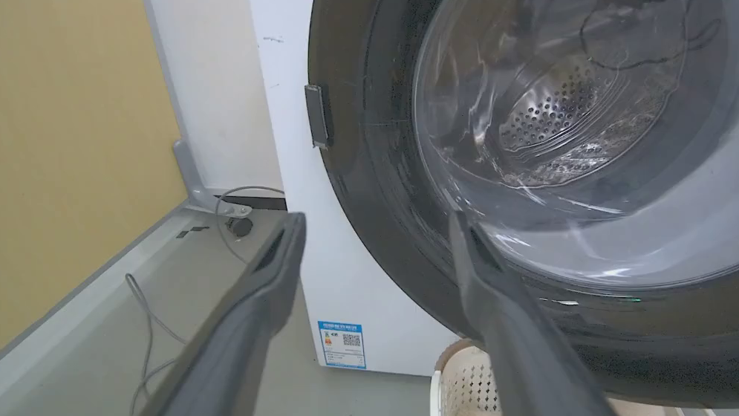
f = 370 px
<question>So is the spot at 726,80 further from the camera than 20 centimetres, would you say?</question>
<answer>yes</answer>
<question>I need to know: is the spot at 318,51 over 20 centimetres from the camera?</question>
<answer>yes</answer>
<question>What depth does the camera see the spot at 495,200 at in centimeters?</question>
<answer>43.3 centimetres</answer>
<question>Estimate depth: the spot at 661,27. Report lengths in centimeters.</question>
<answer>31.6 centimetres</answer>
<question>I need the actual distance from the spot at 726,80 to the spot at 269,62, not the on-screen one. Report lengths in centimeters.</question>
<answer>43.6 centimetres</answer>
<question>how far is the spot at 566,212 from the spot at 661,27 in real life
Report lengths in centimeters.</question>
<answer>20.8 centimetres</answer>
